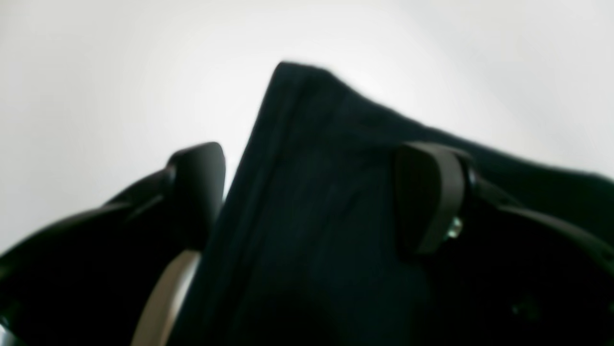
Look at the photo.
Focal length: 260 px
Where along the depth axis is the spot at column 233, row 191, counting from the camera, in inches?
about 4.0in
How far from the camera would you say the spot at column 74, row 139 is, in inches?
about 5.0in
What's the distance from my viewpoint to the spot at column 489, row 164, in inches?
about 4.5in
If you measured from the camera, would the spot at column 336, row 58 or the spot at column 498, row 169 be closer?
the spot at column 498, row 169
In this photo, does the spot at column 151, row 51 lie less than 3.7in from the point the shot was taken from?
nope
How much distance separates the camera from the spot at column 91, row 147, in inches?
about 4.9in
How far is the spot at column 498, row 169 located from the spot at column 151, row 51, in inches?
about 7.1in
